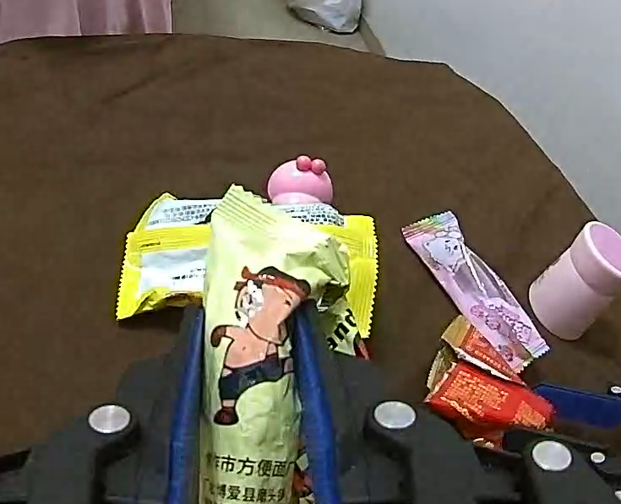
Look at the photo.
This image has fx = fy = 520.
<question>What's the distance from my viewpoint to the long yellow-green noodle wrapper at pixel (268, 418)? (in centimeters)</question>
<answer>10.4 cm</answer>
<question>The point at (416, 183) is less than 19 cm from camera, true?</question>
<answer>no</answer>
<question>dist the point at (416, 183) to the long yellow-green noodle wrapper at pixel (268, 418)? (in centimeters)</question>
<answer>30.4 cm</answer>
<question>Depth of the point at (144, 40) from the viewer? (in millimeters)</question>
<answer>373 mm</answer>
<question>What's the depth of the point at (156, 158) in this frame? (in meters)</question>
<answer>0.305 m</answer>
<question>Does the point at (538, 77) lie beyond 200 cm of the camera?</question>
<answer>no</answer>
